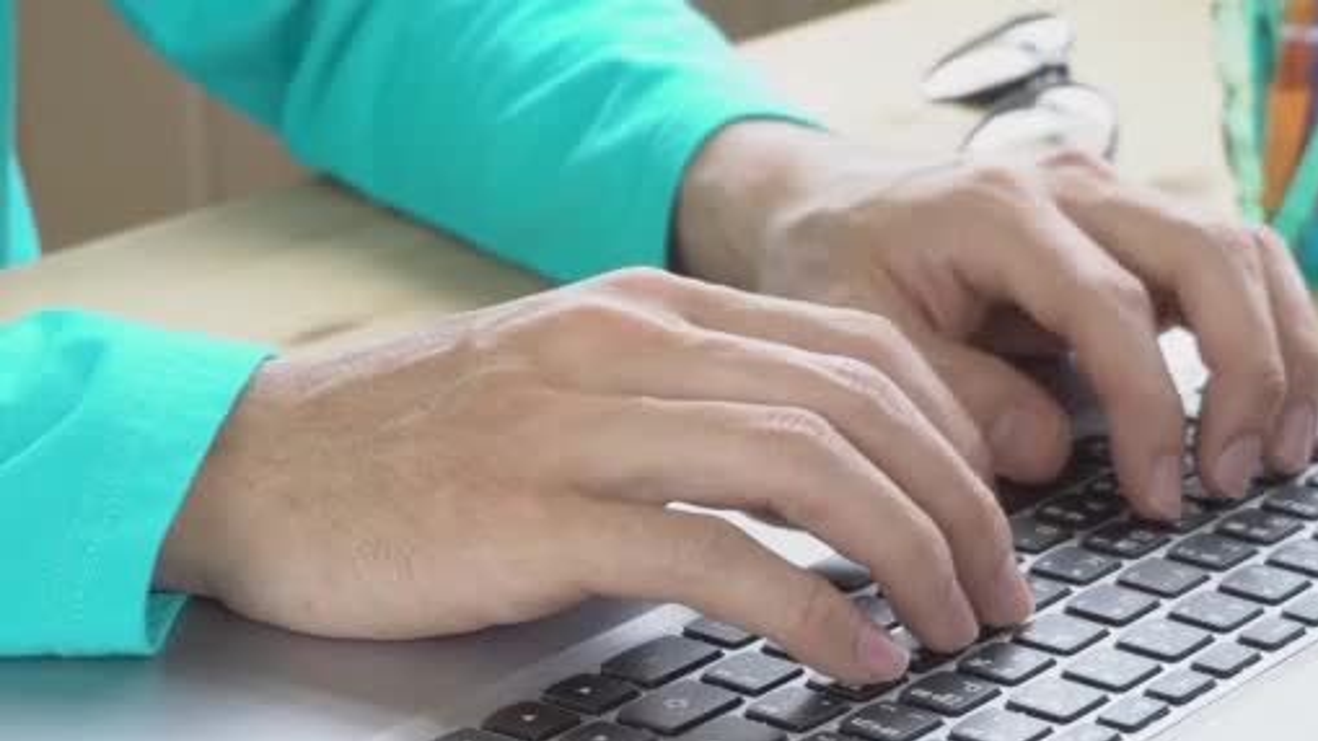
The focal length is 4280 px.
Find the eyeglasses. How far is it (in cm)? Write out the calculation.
Location: (1026, 89)
Opposite edges: (943, 58), (1117, 125)
Size in pixels = sqrt((1117 - 943)**2 + (125 - 58)**2) = 186 px
Real size ~ 5.4 cm
Depth = focal length * real size / size in pixels = 4280 * 5.4 / 186 = 124.3 cm
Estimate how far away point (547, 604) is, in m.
0.83
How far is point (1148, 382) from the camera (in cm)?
91.5
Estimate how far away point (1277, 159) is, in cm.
107.8
